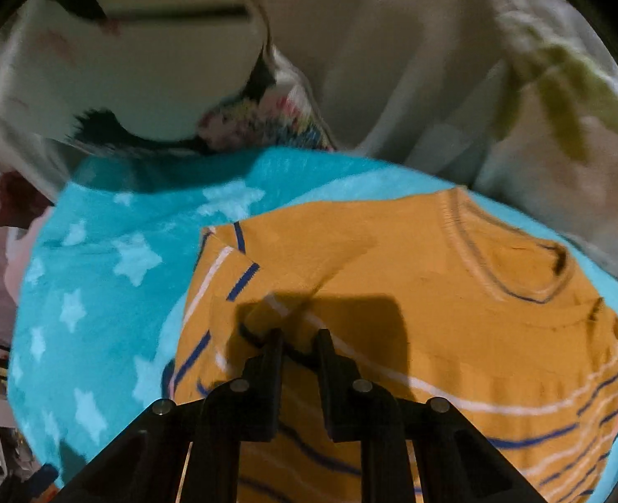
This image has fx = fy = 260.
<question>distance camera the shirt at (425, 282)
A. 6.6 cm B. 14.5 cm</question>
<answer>B</answer>
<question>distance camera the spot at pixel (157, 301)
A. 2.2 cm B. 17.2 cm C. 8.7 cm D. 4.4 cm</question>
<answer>B</answer>
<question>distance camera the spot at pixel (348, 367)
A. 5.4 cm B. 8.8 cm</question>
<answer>B</answer>
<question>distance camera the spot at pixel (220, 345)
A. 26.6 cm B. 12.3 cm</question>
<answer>B</answer>
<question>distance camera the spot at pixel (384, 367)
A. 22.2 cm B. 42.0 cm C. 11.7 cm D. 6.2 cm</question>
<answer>C</answer>
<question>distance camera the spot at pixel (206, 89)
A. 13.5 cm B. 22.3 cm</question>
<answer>A</answer>
